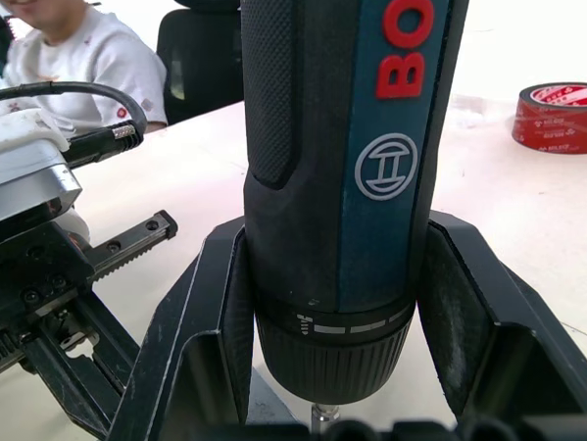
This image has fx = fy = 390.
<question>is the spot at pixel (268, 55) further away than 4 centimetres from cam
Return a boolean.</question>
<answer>True</answer>
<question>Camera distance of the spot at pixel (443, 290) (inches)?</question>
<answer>The depth is 2.9 inches.</answer>
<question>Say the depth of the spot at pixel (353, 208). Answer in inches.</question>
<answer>The camera is 2.5 inches from the spot at pixel (353, 208).</answer>
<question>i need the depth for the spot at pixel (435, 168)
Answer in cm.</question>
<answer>Depth: 7.0 centimetres.</answer>
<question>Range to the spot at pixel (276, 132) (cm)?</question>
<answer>Roughly 6.4 centimetres.</answer>
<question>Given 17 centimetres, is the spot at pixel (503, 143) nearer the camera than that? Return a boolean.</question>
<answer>False</answer>
